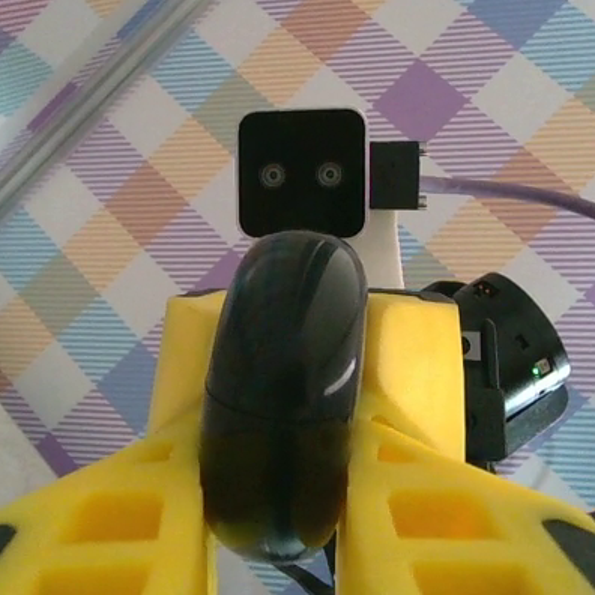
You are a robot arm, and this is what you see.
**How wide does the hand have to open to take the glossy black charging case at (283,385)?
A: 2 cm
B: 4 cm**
A

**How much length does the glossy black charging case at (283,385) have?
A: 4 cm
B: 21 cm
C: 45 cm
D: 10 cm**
A

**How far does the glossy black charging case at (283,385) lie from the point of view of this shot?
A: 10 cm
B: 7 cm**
B

